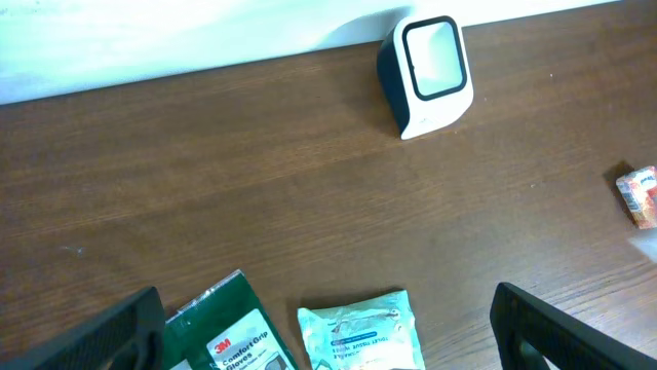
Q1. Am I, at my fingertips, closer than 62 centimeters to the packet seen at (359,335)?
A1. yes

